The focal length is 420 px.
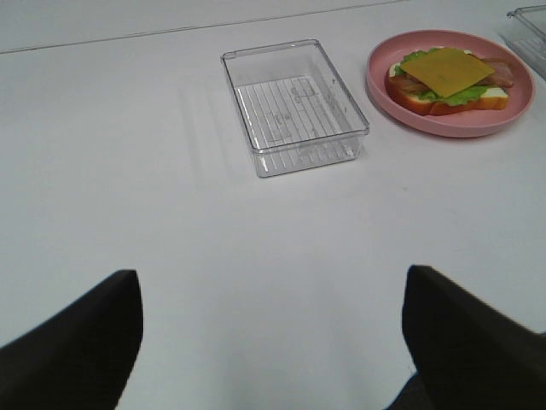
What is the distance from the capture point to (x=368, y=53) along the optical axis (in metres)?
0.637

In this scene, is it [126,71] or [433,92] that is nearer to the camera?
[433,92]

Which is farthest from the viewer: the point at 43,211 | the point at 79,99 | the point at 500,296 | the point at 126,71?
the point at 126,71

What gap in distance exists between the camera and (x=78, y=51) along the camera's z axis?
63.9 cm

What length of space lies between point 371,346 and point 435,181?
0.680 feet

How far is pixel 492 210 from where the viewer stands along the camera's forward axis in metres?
0.445

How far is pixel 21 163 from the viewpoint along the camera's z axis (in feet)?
1.608

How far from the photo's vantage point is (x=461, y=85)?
1.727ft

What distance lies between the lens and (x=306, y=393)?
329 mm

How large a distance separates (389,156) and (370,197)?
0.069m

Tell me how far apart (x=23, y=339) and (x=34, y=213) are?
0.413 m

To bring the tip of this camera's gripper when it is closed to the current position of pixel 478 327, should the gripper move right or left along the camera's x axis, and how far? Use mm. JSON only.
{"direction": "right", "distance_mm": 41}

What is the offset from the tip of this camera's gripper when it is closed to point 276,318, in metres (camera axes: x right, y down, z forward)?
(0.005, 0.083, 0.248)

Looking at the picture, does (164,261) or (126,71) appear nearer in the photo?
(164,261)

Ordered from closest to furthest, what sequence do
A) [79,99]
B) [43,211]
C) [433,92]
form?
1. [43,211]
2. [433,92]
3. [79,99]

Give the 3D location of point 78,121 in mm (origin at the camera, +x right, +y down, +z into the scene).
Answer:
(-243, -81, 536)

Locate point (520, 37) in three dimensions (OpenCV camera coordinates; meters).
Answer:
(0.387, -0.231, 0.659)

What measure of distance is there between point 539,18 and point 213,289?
0.631 meters

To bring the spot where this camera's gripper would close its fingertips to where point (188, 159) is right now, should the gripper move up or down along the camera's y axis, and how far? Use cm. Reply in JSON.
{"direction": "up", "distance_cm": 6.3}

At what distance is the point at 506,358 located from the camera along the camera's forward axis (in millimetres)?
74

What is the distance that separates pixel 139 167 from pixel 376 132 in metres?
0.288

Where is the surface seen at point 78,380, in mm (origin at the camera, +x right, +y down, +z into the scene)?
(-38, 38, 84)

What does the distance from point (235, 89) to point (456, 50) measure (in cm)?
30.5

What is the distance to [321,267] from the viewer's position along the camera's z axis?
40.0 centimetres

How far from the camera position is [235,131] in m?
0.524

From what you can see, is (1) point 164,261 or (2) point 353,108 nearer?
(1) point 164,261

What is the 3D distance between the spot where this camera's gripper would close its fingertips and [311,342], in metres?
0.257
